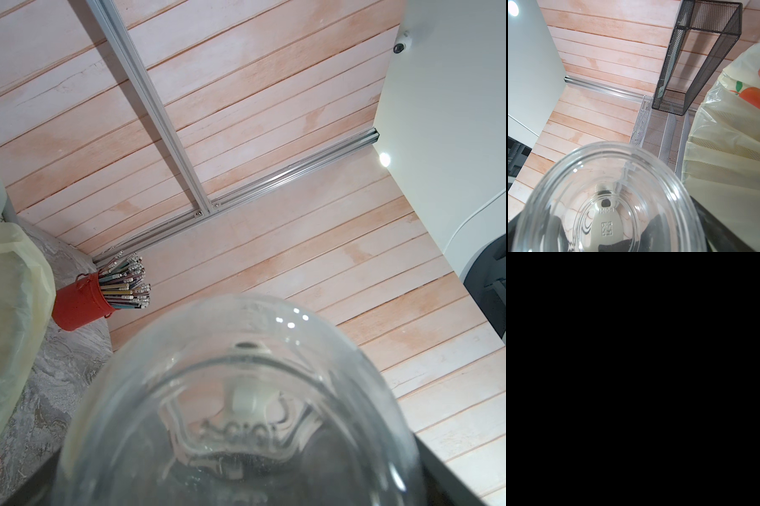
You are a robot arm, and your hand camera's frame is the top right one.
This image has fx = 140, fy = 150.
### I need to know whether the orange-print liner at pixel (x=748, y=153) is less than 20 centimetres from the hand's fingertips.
No.

